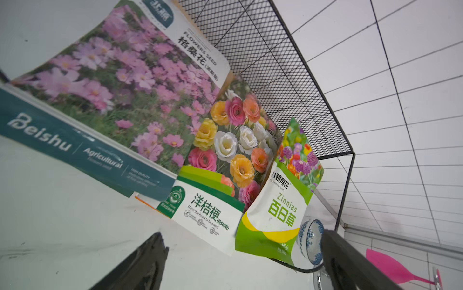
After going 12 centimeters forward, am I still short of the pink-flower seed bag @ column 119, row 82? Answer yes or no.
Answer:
No
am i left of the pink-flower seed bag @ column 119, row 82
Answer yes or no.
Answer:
No
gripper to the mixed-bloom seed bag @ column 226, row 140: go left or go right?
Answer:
left
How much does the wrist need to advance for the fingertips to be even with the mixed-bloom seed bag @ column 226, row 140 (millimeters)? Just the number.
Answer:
112
